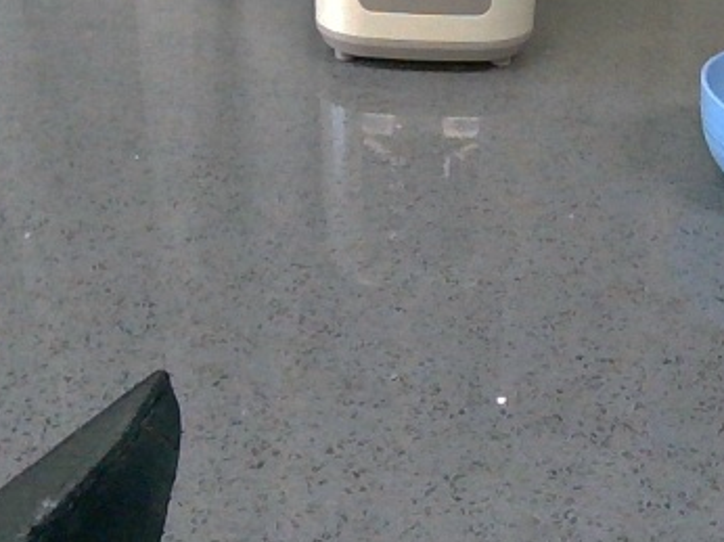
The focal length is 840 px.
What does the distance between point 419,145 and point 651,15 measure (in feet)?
1.050

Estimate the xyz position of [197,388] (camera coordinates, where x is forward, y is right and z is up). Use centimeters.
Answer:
(31.5, -5.9, -4.3)

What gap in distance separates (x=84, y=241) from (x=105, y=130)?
0.119 metres

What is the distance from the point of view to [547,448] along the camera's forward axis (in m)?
0.286

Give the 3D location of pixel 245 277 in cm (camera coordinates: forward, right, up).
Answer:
(37.1, -5.0, -0.2)

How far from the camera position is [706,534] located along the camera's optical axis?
0.255 metres

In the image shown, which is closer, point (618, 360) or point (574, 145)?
point (618, 360)

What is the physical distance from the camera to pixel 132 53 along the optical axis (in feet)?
1.946

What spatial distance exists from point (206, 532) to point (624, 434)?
0.472 feet

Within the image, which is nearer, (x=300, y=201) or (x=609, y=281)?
(x=609, y=281)

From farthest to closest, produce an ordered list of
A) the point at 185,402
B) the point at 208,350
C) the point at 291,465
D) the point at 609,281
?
the point at 609,281 → the point at 208,350 → the point at 185,402 → the point at 291,465

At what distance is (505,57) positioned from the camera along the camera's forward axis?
1.818ft

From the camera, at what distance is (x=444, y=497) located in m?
0.271

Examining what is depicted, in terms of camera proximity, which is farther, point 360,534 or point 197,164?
point 197,164

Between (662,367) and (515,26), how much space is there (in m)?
0.298

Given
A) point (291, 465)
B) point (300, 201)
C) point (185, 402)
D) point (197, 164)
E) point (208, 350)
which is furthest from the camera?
point (197, 164)

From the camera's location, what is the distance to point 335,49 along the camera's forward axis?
0.562 m

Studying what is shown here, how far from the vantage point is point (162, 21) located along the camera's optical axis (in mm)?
647

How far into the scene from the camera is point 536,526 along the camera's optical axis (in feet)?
0.856

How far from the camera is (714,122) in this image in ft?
1.287

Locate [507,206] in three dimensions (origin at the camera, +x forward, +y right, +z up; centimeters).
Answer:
(41.8, 7.4, 3.3)

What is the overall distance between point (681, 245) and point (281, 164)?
8.36 inches

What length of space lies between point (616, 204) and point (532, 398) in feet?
0.504
